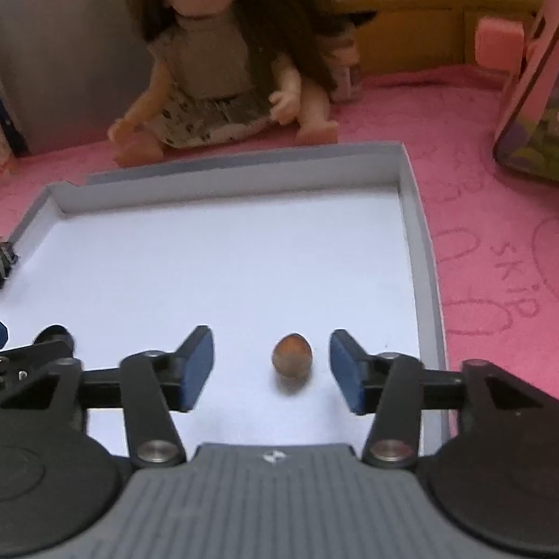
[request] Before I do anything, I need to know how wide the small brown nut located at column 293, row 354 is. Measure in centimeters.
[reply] 1.9 centimeters
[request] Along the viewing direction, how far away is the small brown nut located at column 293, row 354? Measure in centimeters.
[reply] 18.3 centimeters
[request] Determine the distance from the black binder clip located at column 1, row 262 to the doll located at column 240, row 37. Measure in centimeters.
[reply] 27.2 centimeters
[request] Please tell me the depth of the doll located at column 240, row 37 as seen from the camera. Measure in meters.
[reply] 0.313 meters
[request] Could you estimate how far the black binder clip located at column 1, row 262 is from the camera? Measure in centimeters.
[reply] 26.1 centimeters
